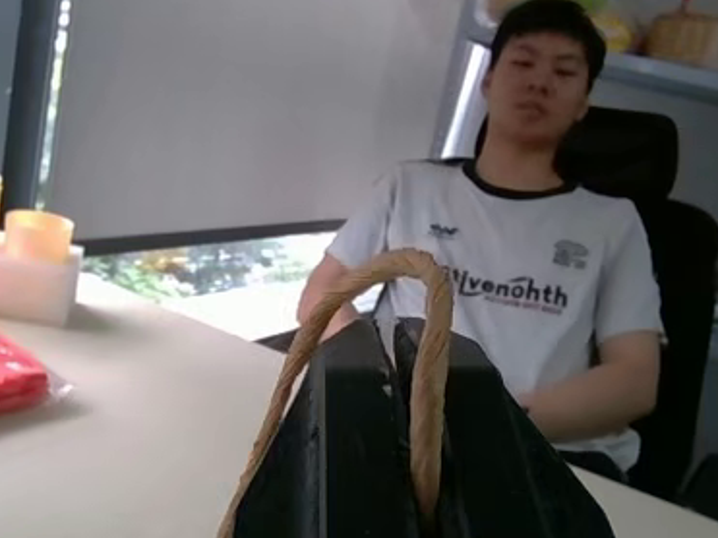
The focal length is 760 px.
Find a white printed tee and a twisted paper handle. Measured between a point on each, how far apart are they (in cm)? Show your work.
White printed tee: pixel (552, 275), depth ≈ 105.8 cm
Twisted paper handle: pixel (407, 262), depth ≈ 8.1 cm
Offset across the image ≈ 32.7 cm
Depth offset = 105.8 − 8.1 = 97.7 cm
Straight-line distance = √(offset across the image² + depth offset²) = √(32.7² + 97.7²) = 103.0 cm
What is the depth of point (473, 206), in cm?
112.0
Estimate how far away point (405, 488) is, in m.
0.062
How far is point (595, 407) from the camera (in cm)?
95.3
